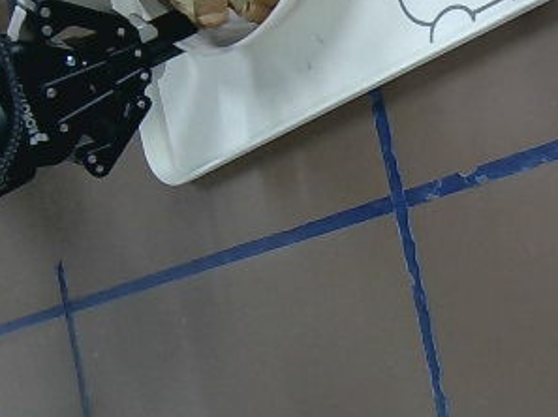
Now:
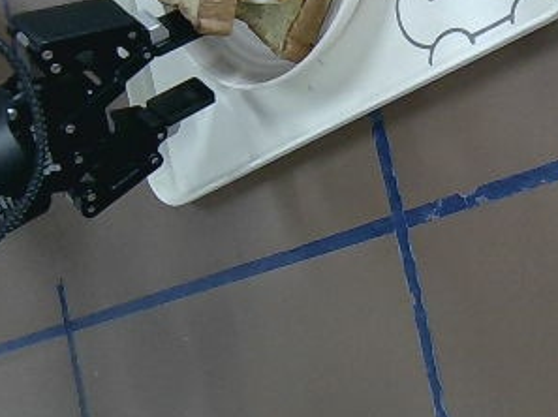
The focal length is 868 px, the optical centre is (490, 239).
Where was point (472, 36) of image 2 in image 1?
[473, 13]
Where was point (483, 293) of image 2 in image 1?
[482, 274]
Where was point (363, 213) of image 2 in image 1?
[363, 193]
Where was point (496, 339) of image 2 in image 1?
[495, 320]
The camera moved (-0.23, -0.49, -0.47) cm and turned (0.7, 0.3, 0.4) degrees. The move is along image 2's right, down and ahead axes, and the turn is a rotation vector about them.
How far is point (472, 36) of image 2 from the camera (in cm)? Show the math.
Same point in image 1: (473, 13)
Lens distortion: small
Corrected for the turn = (473, 13) rotated by (-0.7, -0.3, -0.4) degrees = (467, 24)
Shift in y = 24 - 36 = -12 px
Pixels from centre = 24 - 239 = -215 px
Depth = (focal length * move down - pixels from centre * move ahead) / shift = (868 * (-0.49) - (-215) * (-0.47)) / (-12) = (-425.32 - 101.05) / (-12) = -526.37 / (-12) = 43.9 cm
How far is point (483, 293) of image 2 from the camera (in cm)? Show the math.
Same point in image 1: (482, 274)
Lens distortion: small
Corrected for the turn = (482, 274) rotated by (-0.7, -0.3, -0.4) degrees = (478, 285)
Shift in y = 285 - 293 = -8 px, too small to triangulate
Depth by eye: about 45.7 cm
